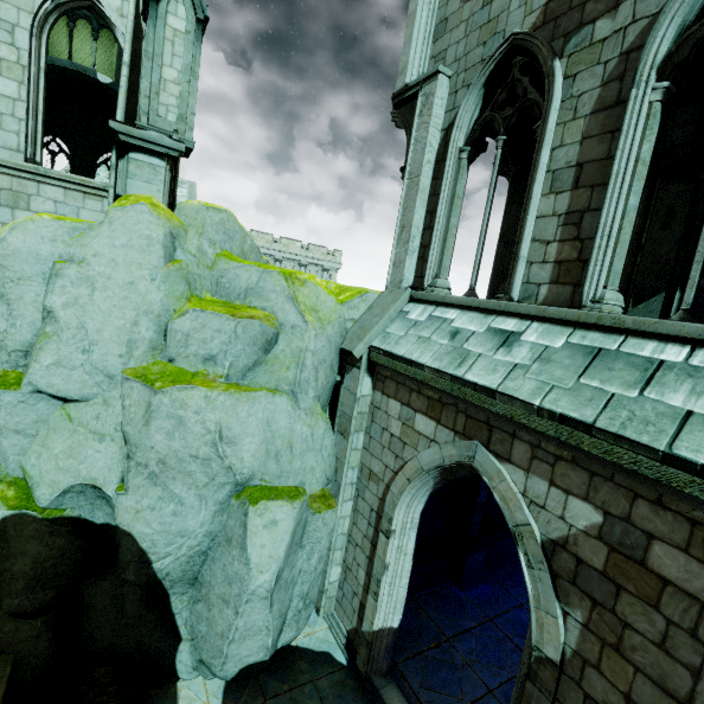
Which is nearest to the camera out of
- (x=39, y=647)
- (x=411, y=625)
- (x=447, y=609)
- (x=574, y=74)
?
(x=574, y=74)

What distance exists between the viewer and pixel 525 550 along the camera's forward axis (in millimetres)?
4674

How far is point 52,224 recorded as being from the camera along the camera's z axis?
6.53 m

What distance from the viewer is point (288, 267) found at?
46.0 meters

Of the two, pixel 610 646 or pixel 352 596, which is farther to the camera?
pixel 352 596

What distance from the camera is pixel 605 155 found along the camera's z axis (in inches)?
192

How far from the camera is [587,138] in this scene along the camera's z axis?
200 inches

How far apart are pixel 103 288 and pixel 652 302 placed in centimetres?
970

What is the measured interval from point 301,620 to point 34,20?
1501cm

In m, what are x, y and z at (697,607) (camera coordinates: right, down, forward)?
(3.08, 2.27, 3.31)

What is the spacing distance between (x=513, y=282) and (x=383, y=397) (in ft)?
10.7

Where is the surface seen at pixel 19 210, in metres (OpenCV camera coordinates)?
(-8.47, -3.63, 9.91)

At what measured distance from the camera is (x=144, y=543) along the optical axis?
6.21 m

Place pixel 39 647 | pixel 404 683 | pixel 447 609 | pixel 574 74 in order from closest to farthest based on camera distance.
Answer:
pixel 574 74
pixel 39 647
pixel 404 683
pixel 447 609

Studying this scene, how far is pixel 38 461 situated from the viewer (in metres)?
6.54

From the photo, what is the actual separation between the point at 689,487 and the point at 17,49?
15405 millimetres

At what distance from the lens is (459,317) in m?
6.56

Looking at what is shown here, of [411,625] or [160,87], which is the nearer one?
[160,87]

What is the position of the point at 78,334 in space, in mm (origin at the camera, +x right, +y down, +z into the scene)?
(-4527, -294, 6441)

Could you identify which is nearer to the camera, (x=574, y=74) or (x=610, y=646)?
(x=610, y=646)

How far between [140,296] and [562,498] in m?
7.03

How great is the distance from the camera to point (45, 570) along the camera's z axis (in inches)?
255

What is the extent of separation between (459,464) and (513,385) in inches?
62.7
